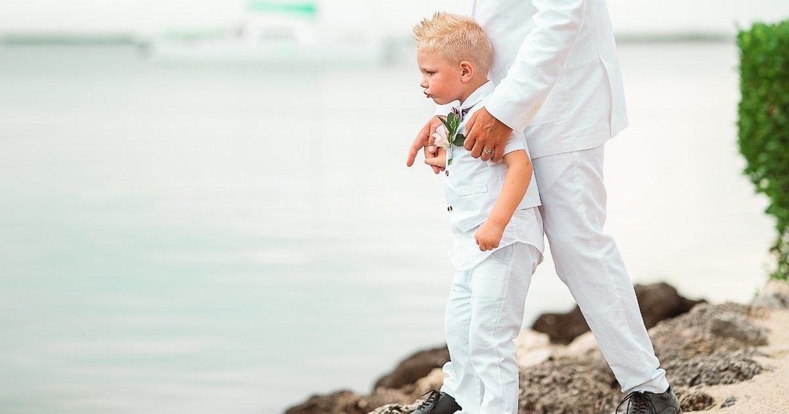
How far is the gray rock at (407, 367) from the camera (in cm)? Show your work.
Endpoints: (374, 388), (445, 345)
Actual span ≈ 37.6 cm
Span in pixels = √((445 - 374)² + (388 - 345)²) = 83 px
Focal length ≈ 1870 px
Distance = focal length · actual span / span in pixels = 1870 · 37.6 / 83 = 847.1 cm
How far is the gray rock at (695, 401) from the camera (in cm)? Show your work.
Endpoints: (680, 403), (714, 399)
Actual span ≈ 11.0 cm
Span in pixels = √((714 - 680)² + (403 - 399)²) = 34 px
Distance = focal length · actual span / span in pixels = 1870 · 11.0 / 34 = 605.0 cm
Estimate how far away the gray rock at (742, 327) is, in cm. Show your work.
Endpoints: (710, 322), (767, 339)
Actual span ≈ 24.5 cm
Span in pixels = √((767 - 710)² + (339 - 322)²) = 59 px
Distance = focal length · actual span / span in pixels = 1870 · 24.5 / 59 = 776.5 cm
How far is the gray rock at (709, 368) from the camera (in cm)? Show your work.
Endpoints: (667, 375), (762, 366)
Actual span ≈ 32.9 cm
Span in pixels = √((762 - 667)² + (375 - 366)²) = 95 px
Distance = focal length · actual span / span in pixels = 1870 · 32.9 / 95 = 647.6 cm
